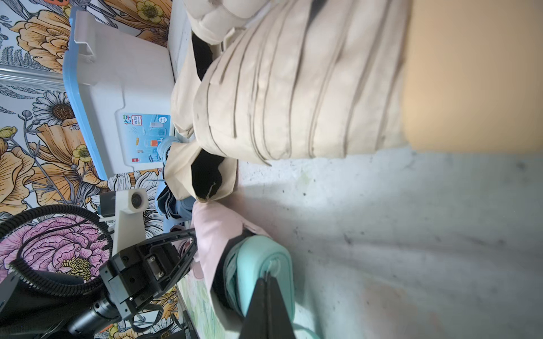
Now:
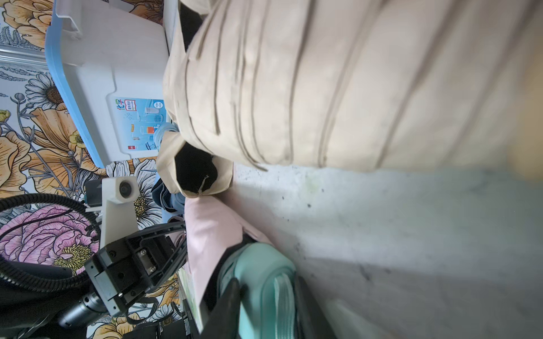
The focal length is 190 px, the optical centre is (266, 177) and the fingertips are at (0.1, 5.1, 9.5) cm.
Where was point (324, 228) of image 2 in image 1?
[316, 210]
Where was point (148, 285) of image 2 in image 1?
[156, 290]
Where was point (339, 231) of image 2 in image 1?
[328, 210]
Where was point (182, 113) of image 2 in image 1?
[202, 123]
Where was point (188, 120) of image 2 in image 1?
[208, 128]
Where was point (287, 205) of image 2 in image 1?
[287, 197]
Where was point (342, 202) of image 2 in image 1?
[328, 188]
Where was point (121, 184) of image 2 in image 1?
[133, 195]
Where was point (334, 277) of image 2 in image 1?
[326, 248]
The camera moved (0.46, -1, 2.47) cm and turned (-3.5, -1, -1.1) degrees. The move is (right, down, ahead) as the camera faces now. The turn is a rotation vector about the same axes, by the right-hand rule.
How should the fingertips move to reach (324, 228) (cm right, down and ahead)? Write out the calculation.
Same point in image 1: (316, 210)
Lens distortion: small
Corrected for the turn = (316, 210) rotated by (3.5, 1, 1.1) degrees = (319, 199)
Disparity in y = 199 - 228 = -29 px
Pixels from centre = 199 - 177 = 22 px
Depth = (focal length · move down - pixels from centre · move ahead) / disparity = (190 · (-1) - 22 · 2.47) / (-29) = (-190 - 54.34) / (-29) = -244.34 / (-29) = 8.4 cm
Right of the camera ≈ 2.6 cm
Down from the camera ≈ 2.1 cm
From the fingertips = (right, down, depth) - fingertips = (2.6, 2.1, 8.4) - (0.1, 5.1, 9.5) = (2.5, -3.0, -1.1) cm
Between the fingers? no
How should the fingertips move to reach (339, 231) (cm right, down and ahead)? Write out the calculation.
Same point in image 1: (328, 210)
Lens distortion: small
Corrected for the turn = (328, 210) rotated by (3.5, 1, 1.1) degrees = (331, 200)
Disparity in y = 200 - 231 = -31 px
Pixels from centre = 200 - 177 = 23 px
Depth = (focal length · move down - pixels from centre · move ahead) / disparity = (190 · (-1) - 23 · 2.47) / (-31) = (-190 - 56.81) / (-31) = -246.81 / (-31) = 8.0 cm
Right of the camera ≈ 3.1 cm
Down from the camera ≈ 2.1 cm
From the fingertips = (right, down, depth) - fingertips = (3.1, 2.1, 8.0) - (0.1, 5.1, 9.5) = (3.0, -3.0, -1.5) cm
Between the fingers? no
